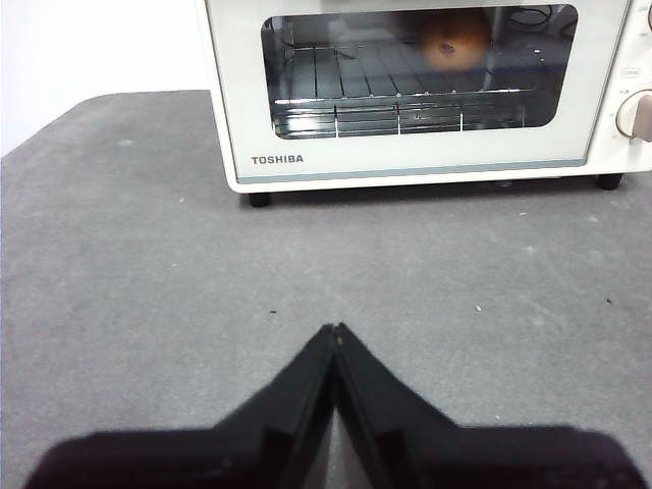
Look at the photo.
pixel of the oven ... (428, 153)
pixel (208, 119) depth from viewpoint ... 612 millimetres
depth at the table located at (153, 285) ... 330 millimetres
